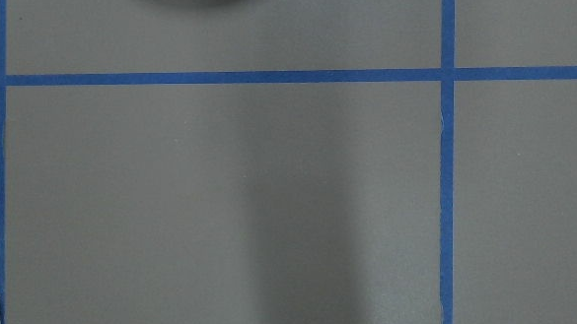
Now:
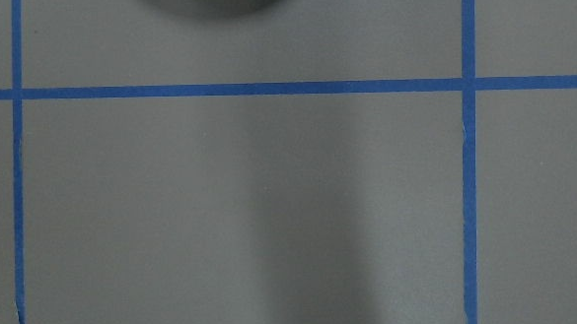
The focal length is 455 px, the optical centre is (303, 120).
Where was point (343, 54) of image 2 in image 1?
[325, 44]
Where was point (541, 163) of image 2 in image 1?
[519, 154]
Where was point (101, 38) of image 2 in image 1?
[85, 26]
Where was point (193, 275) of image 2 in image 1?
[173, 262]
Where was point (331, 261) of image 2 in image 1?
[310, 249]
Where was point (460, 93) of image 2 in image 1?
[438, 83]
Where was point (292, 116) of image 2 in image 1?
[273, 105]
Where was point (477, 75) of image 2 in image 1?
[456, 65]
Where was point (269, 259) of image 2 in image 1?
[249, 247]
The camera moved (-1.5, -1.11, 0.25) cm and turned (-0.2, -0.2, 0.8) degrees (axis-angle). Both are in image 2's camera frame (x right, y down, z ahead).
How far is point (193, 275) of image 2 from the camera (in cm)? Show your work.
In image 1: (173, 262)
Lens distortion: small
Without the rotation = (173, 262) rotated by (0.2, 0.2, -0.8) degrees = (177, 262)
Parallax in x = 177 - 193 = -16 px
Pixels from centre = 177 - 303 = -126 px
Depth = (focal length × move right - pixels from centre × move ahead) / parallax = (455 × (-1.5) - (-126) × 0.25) / (-16) = (-682.5 - (-31.5)) / (-16) = -651 / (-16) = 40.7 cm
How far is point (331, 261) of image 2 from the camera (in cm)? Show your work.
In image 1: (310, 249)
Lens distortion: small
Without the rotation = (310, 249) rotated by (0.2, 0.2, -0.8) degrees = (313, 247)
Parallax in x = 313 - 331 = -18 px
Pixels from centre = 313 - 303 = 10 px
Depth = (focal length × move right - pixels from centre × move ahead) / parallax = (455 × (-1.5) - 10 × 0.25) / (-18) = (-682.5 - 2.5) / (-18) = -685 / (-18) = 38.1 cm
